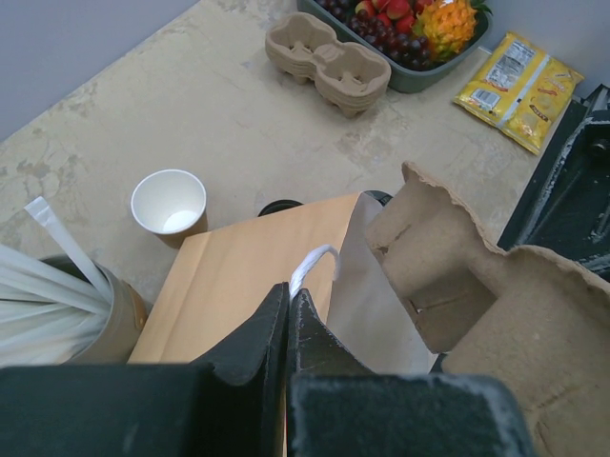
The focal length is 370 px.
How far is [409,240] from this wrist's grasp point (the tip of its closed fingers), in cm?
6.7

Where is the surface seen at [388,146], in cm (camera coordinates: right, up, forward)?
(12.9, 14.2, 61.9)

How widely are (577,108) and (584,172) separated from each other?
711 millimetres

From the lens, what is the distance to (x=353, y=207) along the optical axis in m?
0.240

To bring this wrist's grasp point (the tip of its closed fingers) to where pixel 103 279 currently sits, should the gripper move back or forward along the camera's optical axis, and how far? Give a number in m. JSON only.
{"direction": "forward", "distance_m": 0.200}

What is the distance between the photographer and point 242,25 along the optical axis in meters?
0.706

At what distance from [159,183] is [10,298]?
198 millimetres

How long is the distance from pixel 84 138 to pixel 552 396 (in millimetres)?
663

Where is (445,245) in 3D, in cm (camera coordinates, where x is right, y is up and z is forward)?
(5.8, -0.6, 15.9)

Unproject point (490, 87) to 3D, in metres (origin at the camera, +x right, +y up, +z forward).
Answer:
(0.322, 0.259, 0.661)

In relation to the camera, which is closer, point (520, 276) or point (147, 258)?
point (520, 276)

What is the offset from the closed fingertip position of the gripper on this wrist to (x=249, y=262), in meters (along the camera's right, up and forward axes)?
(-0.041, 0.000, 0.145)

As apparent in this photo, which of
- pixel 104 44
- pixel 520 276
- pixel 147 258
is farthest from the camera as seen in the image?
pixel 104 44

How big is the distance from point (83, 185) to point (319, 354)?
579mm

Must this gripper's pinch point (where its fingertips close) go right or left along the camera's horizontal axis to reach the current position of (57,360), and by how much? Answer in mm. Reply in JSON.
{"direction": "left", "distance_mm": 194}

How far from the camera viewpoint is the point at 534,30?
2.338ft

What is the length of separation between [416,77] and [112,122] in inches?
19.76

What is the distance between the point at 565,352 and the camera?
95mm

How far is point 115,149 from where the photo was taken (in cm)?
57.2

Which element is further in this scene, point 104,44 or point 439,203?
point 104,44

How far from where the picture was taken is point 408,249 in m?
0.176

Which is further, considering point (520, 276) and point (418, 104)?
point (418, 104)

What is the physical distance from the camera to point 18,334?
29.6 centimetres

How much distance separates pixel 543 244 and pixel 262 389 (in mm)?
132

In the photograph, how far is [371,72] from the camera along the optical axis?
0.606 meters

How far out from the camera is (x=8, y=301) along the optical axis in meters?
0.319

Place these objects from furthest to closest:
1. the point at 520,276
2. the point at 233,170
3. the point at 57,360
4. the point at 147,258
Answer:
the point at 233,170, the point at 147,258, the point at 57,360, the point at 520,276
